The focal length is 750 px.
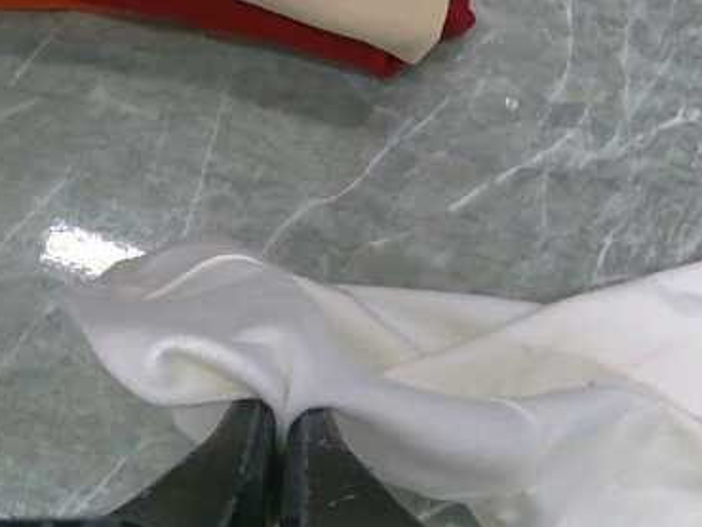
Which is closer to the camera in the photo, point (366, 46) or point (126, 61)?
point (366, 46)

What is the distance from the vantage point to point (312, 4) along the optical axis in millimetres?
281

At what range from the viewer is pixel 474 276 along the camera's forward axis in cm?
37.2

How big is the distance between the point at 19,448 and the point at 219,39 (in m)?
0.21

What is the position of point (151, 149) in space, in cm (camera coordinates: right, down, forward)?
(-9.4, -5.3, 35.0)

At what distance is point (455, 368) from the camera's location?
0.34 m

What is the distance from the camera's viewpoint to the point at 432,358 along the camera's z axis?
0.34 meters

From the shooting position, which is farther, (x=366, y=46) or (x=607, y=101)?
(x=607, y=101)

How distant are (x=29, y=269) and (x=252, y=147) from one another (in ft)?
0.39

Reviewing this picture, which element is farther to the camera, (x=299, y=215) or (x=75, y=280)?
(x=299, y=215)

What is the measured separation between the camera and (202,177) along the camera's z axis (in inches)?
13.88

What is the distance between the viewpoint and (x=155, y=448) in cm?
32.9

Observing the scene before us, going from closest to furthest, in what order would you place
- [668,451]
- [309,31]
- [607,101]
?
[309,31] → [668,451] → [607,101]

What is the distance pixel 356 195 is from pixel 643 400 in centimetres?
16.3

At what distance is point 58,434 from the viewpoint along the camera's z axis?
1.055 feet

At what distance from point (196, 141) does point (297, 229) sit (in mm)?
63

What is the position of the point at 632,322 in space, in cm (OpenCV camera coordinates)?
(13.5, 2.9, 36.0)

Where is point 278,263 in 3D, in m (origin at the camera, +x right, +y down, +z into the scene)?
(-0.034, 0.000, 0.354)

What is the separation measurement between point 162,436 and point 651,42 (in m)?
0.33

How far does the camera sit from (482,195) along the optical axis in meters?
0.38

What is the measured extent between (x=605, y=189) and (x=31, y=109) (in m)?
0.29

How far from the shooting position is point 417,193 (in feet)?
1.22

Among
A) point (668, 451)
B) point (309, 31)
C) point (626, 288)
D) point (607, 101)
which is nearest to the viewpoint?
point (309, 31)
